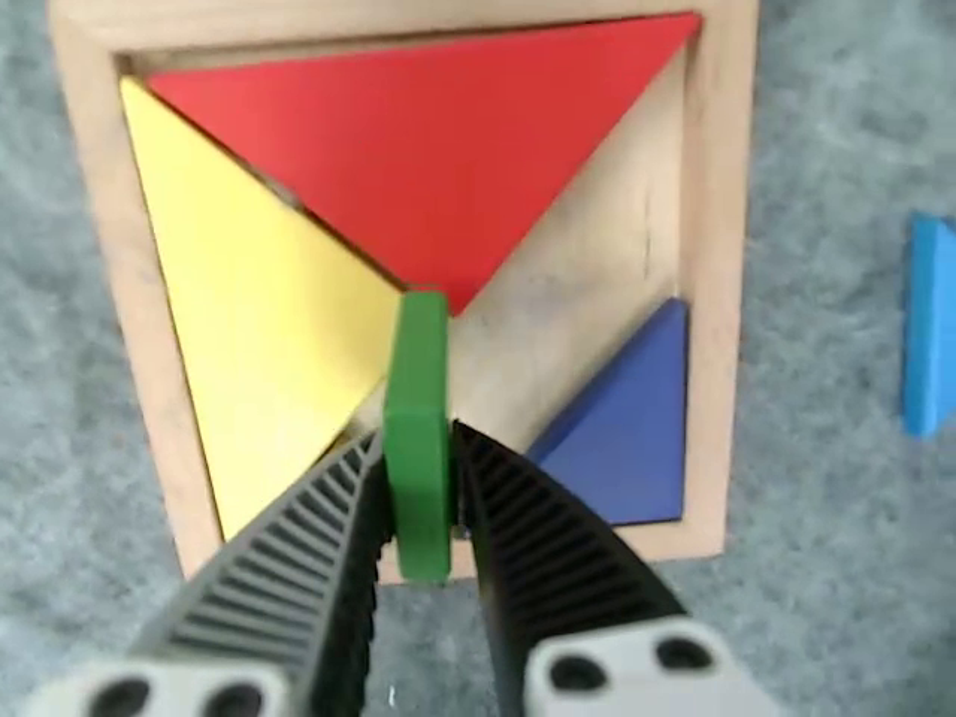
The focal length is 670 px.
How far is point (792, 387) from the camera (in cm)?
15.1
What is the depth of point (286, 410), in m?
0.14
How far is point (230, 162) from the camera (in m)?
0.12
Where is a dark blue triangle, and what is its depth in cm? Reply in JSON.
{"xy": [628, 426], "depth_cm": 14.2}
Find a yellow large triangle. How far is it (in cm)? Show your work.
Pixel: (256, 344)
Endpoints: (171, 309), (367, 264)
Span in the image = √((367 - 171)² + (309 - 264)²) = 201 px
Real span ≈ 3.9 cm
Depth = focal length × real span / span in the image = 670 × 3.9 / 201 = 13.0 cm
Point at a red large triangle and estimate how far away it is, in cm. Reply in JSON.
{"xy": [435, 166], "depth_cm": 12.4}
